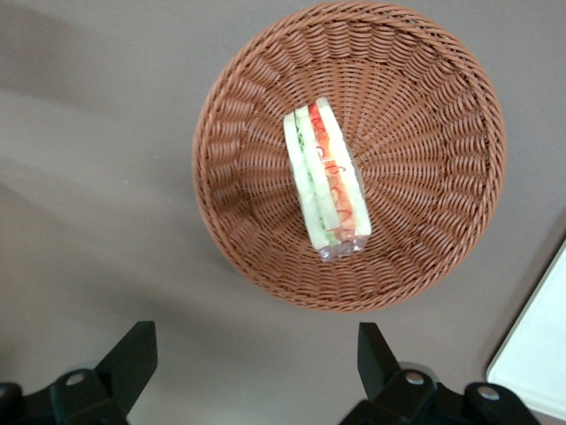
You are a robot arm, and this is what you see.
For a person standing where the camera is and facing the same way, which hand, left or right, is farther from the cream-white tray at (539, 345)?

left

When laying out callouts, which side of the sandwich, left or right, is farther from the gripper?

right

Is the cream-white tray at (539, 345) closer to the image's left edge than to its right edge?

no

